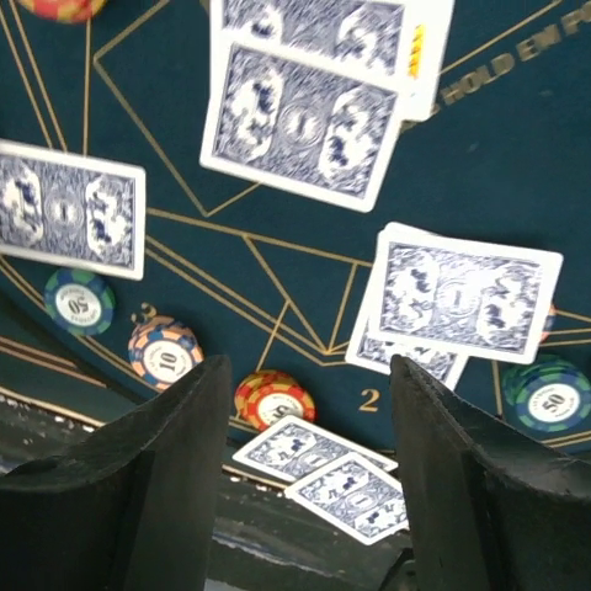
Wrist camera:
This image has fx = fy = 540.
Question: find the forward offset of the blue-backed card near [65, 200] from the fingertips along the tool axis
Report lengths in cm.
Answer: approximately 14.9 cm

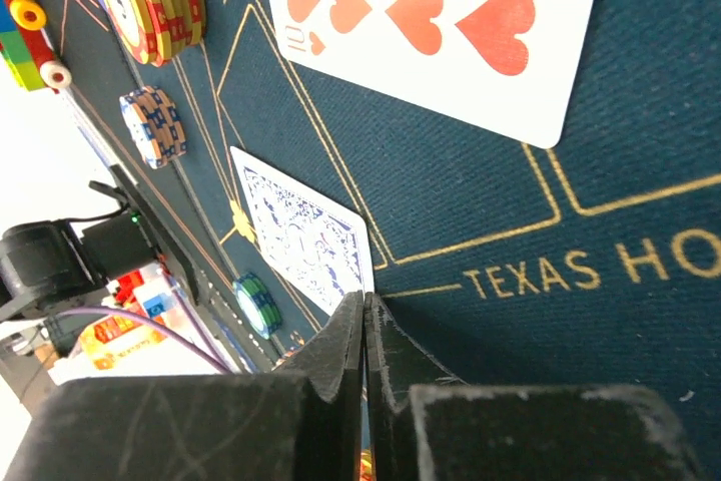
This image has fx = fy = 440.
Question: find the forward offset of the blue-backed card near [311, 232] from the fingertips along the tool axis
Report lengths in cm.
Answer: approximately 3.5 cm

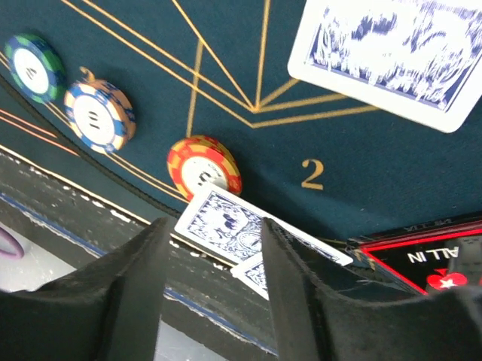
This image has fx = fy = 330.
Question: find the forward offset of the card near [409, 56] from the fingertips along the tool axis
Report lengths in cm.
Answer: approximately 2.2 cm

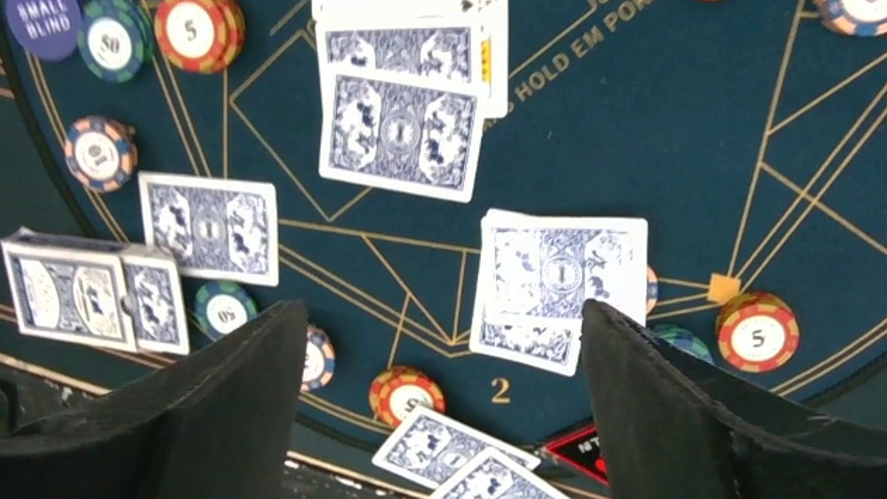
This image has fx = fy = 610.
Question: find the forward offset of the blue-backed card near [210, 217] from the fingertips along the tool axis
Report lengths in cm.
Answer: approximately 18.1 cm

